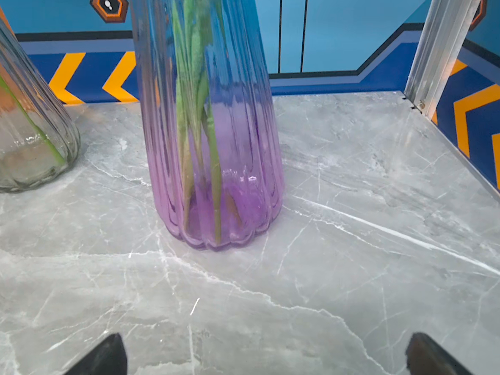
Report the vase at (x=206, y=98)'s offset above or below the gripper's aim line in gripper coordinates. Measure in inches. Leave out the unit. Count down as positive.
-2.2
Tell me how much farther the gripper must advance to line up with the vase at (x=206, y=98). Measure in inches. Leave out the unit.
4.6
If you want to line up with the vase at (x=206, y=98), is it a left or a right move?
left
